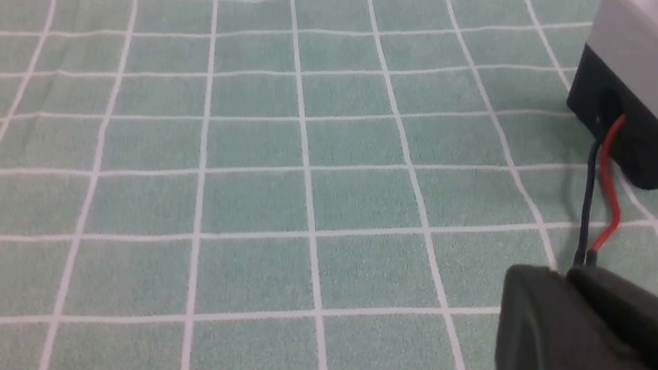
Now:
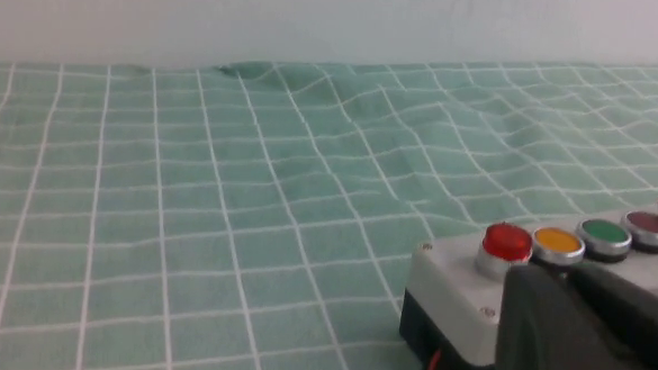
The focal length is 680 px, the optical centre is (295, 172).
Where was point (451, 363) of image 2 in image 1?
[637, 133]
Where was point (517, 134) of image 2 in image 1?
out of view
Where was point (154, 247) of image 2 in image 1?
[284, 4]
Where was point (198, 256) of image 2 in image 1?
[332, 16]
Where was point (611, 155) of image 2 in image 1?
out of view
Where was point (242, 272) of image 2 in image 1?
[381, 34]
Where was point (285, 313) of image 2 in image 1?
[431, 77]
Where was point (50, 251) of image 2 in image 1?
[173, 2]
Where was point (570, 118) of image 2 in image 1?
out of view
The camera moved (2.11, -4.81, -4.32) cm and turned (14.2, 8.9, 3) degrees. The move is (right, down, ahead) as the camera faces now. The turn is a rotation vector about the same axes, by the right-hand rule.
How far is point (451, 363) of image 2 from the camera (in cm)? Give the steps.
Match in image 1: (637, 133)
Lens distortion: small
With the camera's turn undone = (637, 133) rotated by (-14.2, -8.9, -3) degrees = (518, 286)
Shift in y = 286 − 363 = -77 px
Pixels from centre = 286 − 172 = 114 px
Depth = (focal length × move down − pixels from centre × move ahead) ÷ shift = (680 × (-4.81) − 114 × (-4.32)) ÷ (-77) = (-3270.8 − (-492.48)) ÷ (-77) = -2778.32 ÷ (-77) = 36.1 cm
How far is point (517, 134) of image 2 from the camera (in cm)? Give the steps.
Match in image 1: out of view, so can't triangulate
Depth ≈ 67.8 cm
